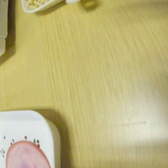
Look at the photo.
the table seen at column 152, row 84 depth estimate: 10.1 cm
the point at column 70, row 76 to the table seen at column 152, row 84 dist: 6.9 cm
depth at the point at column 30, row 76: 16.9 cm
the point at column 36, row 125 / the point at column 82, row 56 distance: 8.8 cm
